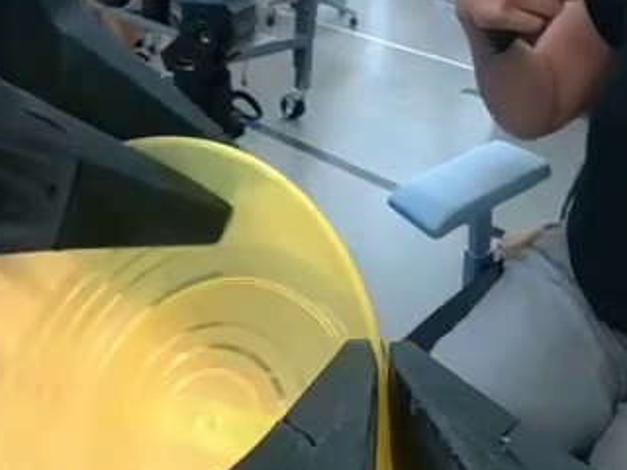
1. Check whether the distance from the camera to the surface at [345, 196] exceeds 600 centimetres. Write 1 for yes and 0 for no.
0
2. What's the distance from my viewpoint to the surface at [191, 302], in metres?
The surface at [191, 302] sits about 0.153 metres away.
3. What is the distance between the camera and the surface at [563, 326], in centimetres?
Approximately 73.2 centimetres.
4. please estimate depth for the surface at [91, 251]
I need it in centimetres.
About 15.5 centimetres.
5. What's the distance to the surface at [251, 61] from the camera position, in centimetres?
I'd estimate 338.8 centimetres.
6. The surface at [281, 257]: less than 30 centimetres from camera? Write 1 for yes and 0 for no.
1
